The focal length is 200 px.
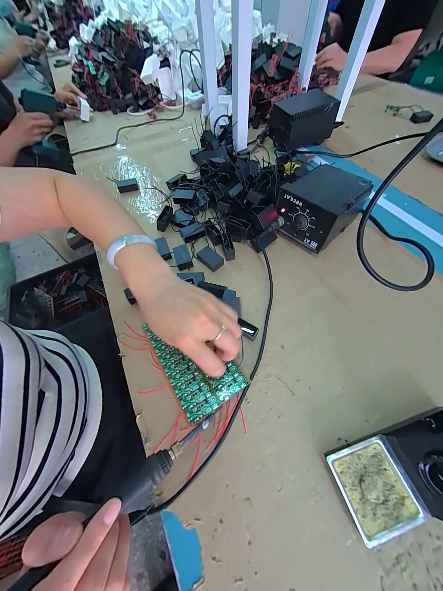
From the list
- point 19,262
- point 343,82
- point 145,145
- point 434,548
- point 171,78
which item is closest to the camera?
point 434,548

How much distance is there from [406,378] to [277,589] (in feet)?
0.881

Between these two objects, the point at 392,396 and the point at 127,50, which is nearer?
the point at 392,396

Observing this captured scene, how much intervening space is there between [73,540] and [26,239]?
2.010 meters

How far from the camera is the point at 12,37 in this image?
1240 mm

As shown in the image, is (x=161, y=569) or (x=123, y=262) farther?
(x=161, y=569)

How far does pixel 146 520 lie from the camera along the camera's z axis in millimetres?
731

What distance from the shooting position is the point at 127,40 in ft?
2.556

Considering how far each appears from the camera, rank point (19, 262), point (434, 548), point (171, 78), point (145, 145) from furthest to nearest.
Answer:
point (19, 262) > point (171, 78) > point (145, 145) > point (434, 548)

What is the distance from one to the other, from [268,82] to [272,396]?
2.970ft

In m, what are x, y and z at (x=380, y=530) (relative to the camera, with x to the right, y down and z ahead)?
(0.153, 0.226, 0.188)

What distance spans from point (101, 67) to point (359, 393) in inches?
50.42

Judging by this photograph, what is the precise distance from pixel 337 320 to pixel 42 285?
1.102 metres

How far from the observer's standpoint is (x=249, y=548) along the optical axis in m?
0.197

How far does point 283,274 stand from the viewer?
358 millimetres

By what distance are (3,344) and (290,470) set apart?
0.341m

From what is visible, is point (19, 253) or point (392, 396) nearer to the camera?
point (392, 396)

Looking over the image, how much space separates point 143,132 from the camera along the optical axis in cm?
68.6

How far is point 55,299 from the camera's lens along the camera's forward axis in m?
0.797

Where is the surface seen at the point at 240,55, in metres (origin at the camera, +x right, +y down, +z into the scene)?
(0.066, -0.829, 0.685)

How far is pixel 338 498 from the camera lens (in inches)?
8.35

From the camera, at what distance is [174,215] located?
432 millimetres

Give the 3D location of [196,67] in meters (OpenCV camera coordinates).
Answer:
(-0.094, -0.880, 0.766)
